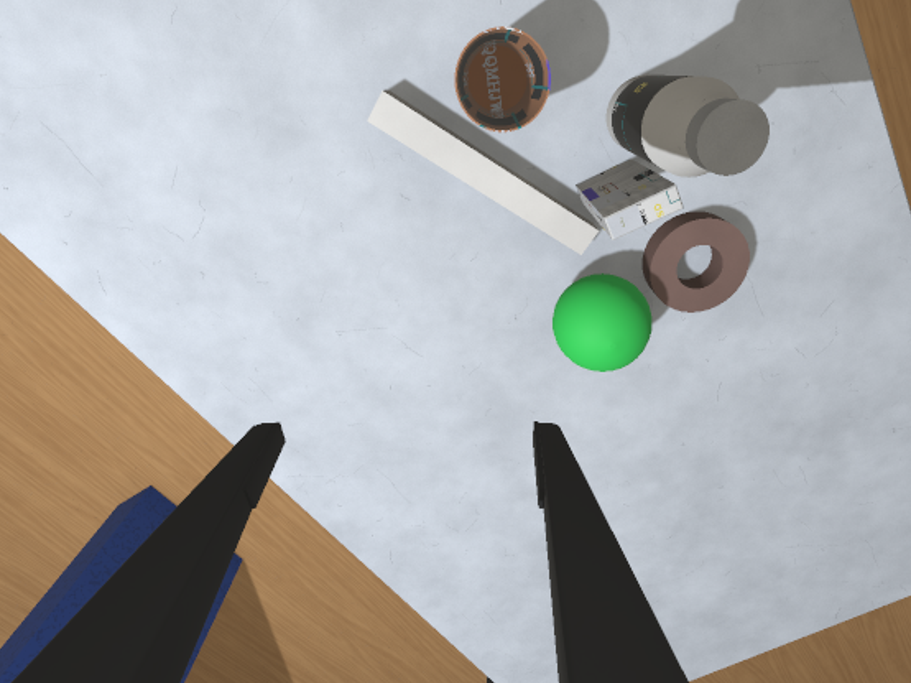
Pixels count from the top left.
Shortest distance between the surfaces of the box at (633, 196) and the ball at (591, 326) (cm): 4.3
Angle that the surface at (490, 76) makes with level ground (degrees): 0
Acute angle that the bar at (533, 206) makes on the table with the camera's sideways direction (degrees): 30
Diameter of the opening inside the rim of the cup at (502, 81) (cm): 4.6
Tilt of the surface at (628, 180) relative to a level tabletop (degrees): 90
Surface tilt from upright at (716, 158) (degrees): 90
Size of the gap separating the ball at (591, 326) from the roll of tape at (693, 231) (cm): 1.1
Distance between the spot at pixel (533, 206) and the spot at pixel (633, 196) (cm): 7.5
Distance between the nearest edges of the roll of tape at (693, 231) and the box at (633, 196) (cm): 3.9
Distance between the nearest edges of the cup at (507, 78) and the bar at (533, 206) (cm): 2.0
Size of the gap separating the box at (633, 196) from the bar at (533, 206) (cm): 0.7
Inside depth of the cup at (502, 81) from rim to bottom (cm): 6.8
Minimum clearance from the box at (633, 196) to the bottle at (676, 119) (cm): 0.4
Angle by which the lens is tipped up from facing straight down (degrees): 28
